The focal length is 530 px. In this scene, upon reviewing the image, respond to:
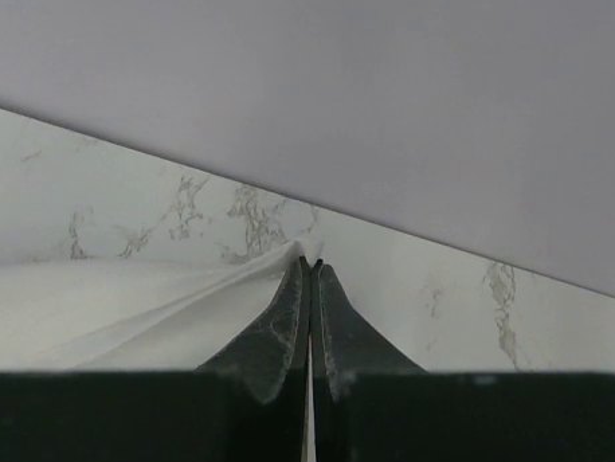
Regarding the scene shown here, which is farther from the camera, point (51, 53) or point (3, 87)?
point (3, 87)

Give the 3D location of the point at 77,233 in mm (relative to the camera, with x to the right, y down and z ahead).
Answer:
(-139, 1, 319)

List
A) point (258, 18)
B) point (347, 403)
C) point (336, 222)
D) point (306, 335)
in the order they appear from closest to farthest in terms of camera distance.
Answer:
point (347, 403)
point (306, 335)
point (258, 18)
point (336, 222)

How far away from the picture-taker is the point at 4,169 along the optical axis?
12.92 inches

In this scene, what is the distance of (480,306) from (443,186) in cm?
9.2

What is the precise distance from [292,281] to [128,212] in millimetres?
226

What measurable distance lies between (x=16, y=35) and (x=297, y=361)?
10.53 inches

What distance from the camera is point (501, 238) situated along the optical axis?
31.6cm

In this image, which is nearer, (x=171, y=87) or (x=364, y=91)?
(x=364, y=91)

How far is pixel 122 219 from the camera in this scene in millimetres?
325

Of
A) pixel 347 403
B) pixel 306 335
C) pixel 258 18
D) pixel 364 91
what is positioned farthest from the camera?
pixel 364 91

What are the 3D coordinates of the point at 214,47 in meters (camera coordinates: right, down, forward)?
(-0.042, -0.082, 0.231)

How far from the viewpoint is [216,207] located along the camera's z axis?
1.093 feet

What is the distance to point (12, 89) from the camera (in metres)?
0.325

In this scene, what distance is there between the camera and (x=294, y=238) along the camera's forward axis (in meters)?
0.331

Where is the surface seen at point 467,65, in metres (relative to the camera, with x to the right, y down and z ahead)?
(0.061, -0.063, 0.195)

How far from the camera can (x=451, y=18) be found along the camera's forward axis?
0.177 meters

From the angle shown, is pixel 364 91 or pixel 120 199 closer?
pixel 364 91

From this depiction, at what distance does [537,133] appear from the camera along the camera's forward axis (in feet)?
0.719

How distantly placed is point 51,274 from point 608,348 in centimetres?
33.8

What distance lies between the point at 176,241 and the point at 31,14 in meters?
0.144

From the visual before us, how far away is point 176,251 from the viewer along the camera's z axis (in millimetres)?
321

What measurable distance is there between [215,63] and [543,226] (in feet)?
0.640
